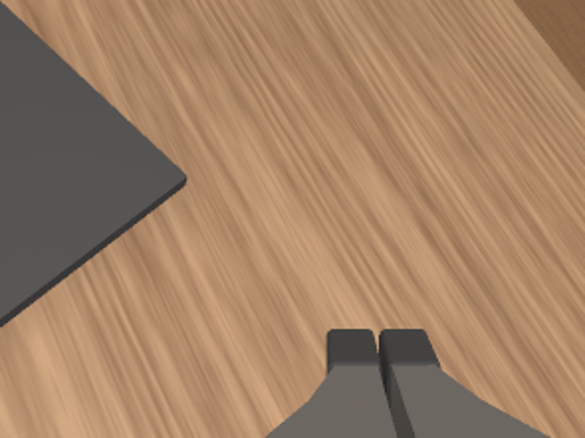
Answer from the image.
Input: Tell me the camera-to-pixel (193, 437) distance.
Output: Looks like 0.188 m.
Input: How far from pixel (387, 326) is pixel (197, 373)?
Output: It comes to 0.065 m.
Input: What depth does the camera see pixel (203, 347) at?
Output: Depth: 0.200 m.
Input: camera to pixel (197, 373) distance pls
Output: Its depth is about 0.196 m.
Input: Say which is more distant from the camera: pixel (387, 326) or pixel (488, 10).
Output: Pixel (488, 10) is further.
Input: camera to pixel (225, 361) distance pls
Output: 0.200 m from the camera.
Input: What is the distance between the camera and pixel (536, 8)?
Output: The depth is 1.624 m.
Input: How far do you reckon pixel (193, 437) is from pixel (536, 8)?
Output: Close to 1.685 m.
